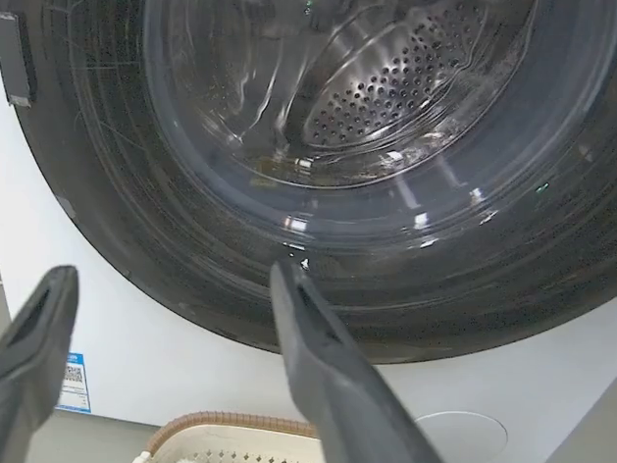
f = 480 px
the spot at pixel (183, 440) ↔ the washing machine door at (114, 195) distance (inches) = 9.6
